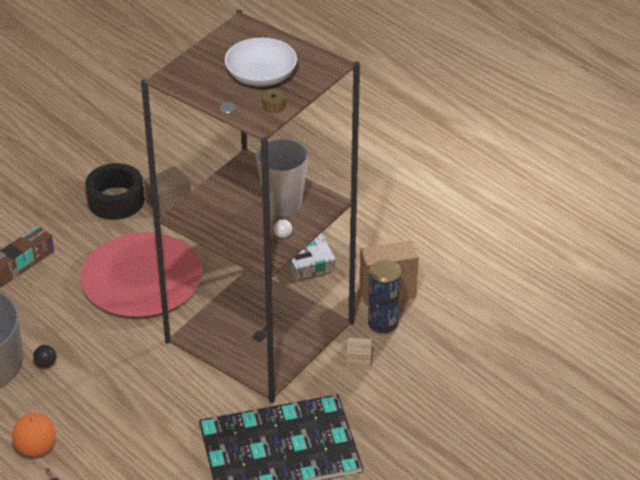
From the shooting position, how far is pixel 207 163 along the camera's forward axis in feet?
10.19

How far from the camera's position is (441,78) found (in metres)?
3.31

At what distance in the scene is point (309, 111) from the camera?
10.579ft

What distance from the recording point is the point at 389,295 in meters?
2.70

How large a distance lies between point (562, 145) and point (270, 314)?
895 mm

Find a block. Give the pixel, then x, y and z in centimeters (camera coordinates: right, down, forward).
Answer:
[358, 354], at (6.4, 19.1, 268.4)

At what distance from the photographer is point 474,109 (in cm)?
323.0

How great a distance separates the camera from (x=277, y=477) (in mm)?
2522

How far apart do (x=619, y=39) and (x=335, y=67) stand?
3.898 ft

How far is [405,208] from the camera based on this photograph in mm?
3009

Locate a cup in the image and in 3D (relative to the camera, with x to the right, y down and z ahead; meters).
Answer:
[285,175], at (-0.054, -0.100, 2.497)

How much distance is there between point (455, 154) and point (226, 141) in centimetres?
44.9

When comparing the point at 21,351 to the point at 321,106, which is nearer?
the point at 21,351

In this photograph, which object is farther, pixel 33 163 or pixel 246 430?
pixel 33 163

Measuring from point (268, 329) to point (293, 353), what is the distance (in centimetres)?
20.4

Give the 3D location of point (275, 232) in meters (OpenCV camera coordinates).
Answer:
(-0.070, -0.012, 2.521)

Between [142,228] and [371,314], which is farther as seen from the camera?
[142,228]

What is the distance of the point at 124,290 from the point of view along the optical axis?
2842mm

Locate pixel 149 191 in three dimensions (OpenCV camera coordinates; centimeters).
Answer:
(-31.7, -9.0, 298.5)
